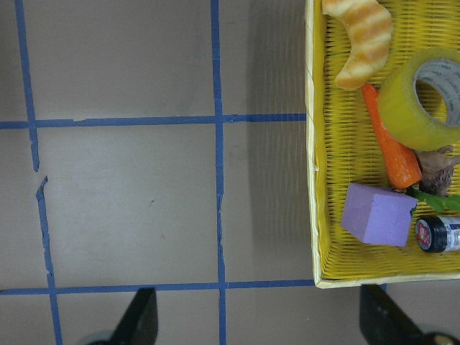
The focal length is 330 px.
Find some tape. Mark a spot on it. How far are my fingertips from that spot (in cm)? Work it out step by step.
Where the fingertips would meet: pixel (256, 293), depth ~ 16.0 cm
Tape: pixel (435, 66), depth ~ 38.5 cm
Forward = object depth - fingertip depth = 38.5 - 16.0 = 22.5 cm
Right of the fingertips ~ 22.4 cm
Down from the fingertips ~ -18.2 cm
Distance = sqrt(forward**2 + right**2 + down**2) = sqrt(22.5**2 + 22.4**2 + (-18.2)**2) = 36.6 cm
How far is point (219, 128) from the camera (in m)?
0.436
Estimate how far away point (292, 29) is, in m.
0.416
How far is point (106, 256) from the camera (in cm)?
46.5
